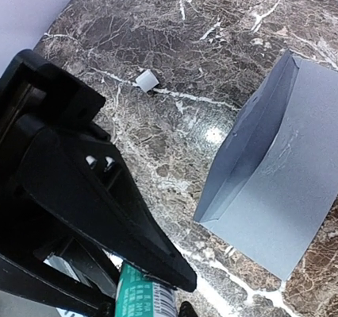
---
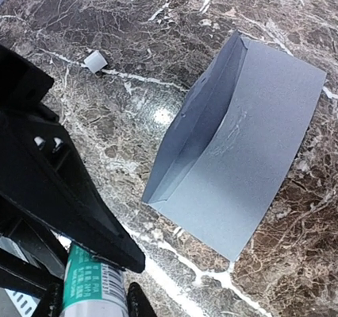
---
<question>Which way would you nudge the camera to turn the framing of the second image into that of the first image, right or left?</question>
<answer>left</answer>
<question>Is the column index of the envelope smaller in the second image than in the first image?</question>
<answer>yes</answer>
